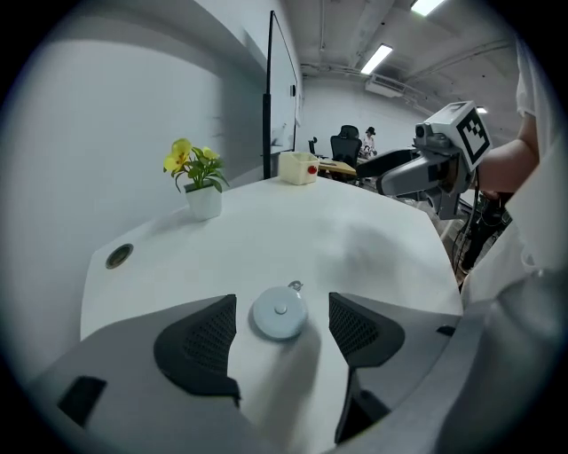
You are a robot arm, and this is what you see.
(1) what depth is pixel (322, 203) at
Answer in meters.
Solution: Pixel (322, 203) sits about 0.340 m away.
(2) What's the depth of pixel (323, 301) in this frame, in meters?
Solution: Around 0.130 m.
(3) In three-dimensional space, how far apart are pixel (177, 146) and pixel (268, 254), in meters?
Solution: Around 0.233 m, point to point.
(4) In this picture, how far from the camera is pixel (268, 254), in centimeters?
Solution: Roughly 18.6 cm from the viewpoint.
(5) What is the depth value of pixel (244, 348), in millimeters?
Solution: Depth: 90 mm.
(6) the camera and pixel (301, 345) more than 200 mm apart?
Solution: No.
